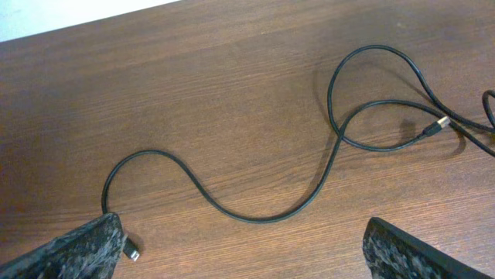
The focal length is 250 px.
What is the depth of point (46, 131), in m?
0.423
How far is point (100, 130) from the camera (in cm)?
41.1
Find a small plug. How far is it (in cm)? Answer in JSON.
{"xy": [442, 123], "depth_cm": 33.4}
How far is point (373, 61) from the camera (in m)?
0.408
